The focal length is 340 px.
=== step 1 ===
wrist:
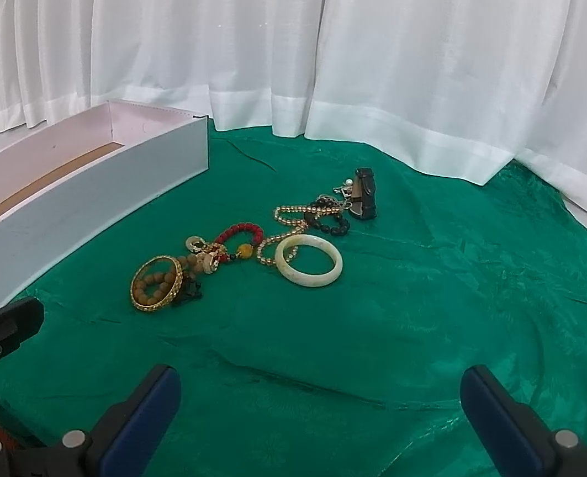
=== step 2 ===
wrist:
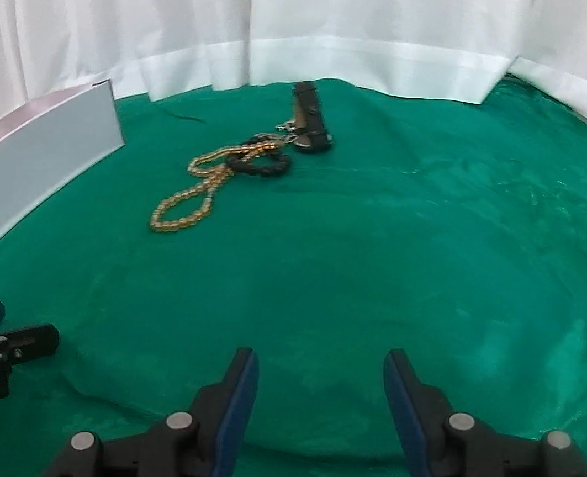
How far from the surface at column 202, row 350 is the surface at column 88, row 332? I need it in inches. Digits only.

3.5

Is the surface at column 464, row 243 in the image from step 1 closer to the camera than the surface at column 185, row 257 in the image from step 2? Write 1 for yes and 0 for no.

0

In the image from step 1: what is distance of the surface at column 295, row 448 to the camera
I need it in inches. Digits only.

8.6

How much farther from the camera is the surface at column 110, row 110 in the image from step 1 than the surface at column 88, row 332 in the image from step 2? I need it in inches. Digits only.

17.2

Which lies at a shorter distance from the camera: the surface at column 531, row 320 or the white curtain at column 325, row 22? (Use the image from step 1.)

surface at column 531, row 320

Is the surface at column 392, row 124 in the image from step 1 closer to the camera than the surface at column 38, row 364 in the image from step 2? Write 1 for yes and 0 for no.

0

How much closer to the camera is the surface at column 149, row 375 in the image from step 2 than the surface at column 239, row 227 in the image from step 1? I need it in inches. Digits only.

11.0

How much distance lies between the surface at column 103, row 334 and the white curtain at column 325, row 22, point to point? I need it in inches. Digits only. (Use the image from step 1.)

24.7

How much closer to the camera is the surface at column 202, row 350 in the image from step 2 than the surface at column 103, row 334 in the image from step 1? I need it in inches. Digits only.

5.0

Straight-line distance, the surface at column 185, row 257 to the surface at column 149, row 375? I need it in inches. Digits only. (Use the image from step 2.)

3.8

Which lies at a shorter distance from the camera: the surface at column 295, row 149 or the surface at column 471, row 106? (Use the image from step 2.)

surface at column 295, row 149

